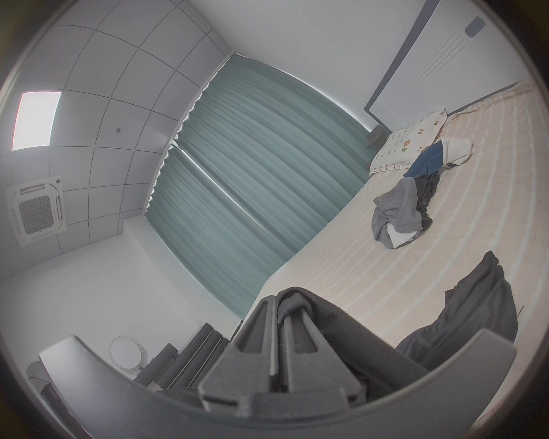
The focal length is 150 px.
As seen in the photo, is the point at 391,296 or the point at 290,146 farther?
the point at 290,146

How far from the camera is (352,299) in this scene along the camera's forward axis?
1.328 ft

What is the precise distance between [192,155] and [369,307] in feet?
8.042

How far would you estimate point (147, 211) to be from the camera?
95.51 inches

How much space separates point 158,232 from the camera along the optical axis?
7.961 feet

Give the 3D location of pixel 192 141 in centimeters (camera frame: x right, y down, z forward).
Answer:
(-121.0, -116.1, 186.2)

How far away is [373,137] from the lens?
125.3cm

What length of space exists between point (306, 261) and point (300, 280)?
208 mm

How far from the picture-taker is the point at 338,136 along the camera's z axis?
143.7 cm

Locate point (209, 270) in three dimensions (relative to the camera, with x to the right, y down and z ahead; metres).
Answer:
(-1.074, 0.845, 2.257)

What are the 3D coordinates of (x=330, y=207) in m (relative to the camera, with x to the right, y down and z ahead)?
(0.645, -0.136, 1.617)

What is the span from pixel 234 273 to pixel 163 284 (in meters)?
1.288

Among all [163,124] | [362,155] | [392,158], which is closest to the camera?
[392,158]

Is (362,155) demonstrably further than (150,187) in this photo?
No

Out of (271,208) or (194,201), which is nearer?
(271,208)

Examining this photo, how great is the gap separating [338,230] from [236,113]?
1.850m

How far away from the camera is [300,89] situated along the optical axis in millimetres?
1398

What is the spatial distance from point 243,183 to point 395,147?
159.4 centimetres

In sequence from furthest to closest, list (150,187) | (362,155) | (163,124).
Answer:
(150,187), (163,124), (362,155)

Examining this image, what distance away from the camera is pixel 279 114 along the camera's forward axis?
5.002ft

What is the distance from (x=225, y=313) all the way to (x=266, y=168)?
8.034 feet

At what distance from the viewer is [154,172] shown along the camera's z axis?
2099 mm

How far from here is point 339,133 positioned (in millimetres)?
1429
